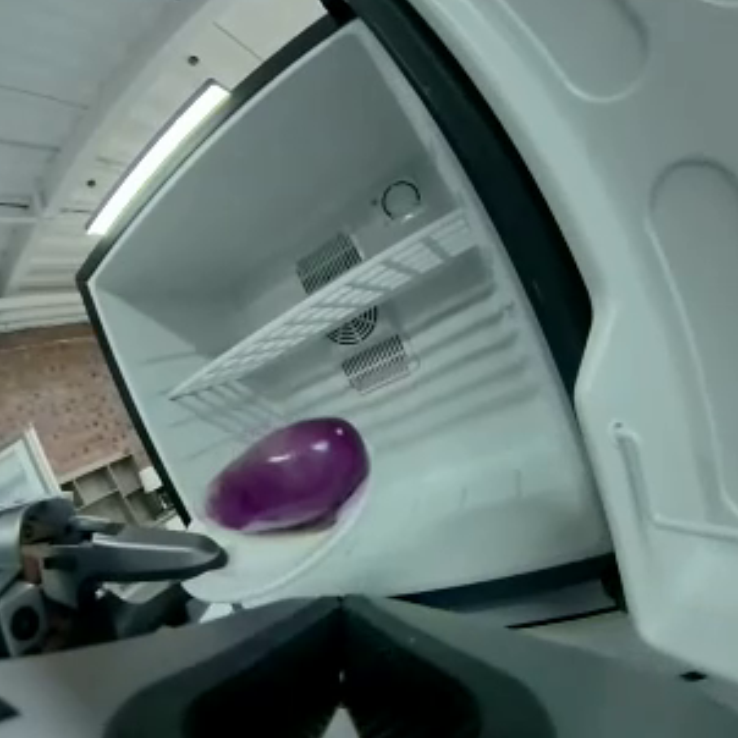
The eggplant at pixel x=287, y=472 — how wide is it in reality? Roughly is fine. Somewhere near 5 cm.
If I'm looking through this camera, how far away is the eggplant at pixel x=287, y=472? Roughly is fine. It's roughly 18 cm from the lens.
